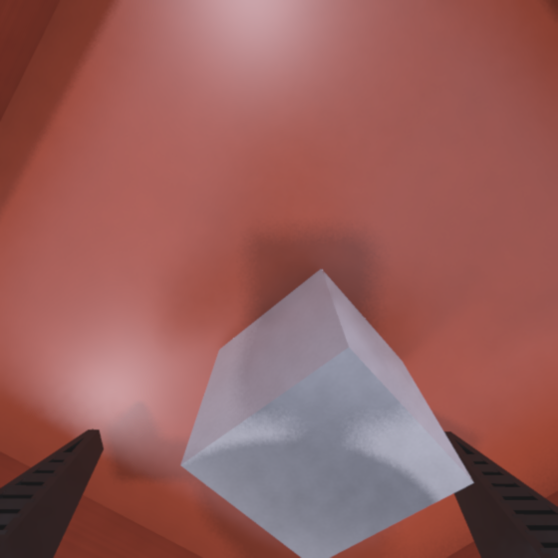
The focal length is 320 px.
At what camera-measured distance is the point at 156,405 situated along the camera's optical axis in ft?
0.390

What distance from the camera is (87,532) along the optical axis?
12.8 cm

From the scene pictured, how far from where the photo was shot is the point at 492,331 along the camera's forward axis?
0.107 metres

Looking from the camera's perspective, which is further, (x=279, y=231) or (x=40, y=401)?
(x=40, y=401)

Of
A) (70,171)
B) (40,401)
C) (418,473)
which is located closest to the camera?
(418,473)

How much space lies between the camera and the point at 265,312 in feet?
0.346

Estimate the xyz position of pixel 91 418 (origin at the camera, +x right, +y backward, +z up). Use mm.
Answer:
(-71, -121, -52)

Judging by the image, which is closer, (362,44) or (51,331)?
(362,44)

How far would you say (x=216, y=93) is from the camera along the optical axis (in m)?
0.084

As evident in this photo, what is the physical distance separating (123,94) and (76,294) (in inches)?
2.43

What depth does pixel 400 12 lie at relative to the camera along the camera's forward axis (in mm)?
77

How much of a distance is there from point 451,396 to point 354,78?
0.108 m

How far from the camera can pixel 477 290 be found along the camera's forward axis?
0.334 ft

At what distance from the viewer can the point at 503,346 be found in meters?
0.109

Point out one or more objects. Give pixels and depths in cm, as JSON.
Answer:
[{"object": "block", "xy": [319, 427], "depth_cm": 6.5}, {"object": "tray", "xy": [244, 200], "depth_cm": 9.3}]

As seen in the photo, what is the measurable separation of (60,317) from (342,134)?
0.345 ft

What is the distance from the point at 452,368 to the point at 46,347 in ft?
0.461

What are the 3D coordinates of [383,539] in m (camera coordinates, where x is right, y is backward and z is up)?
(0.046, -0.144, -0.116)
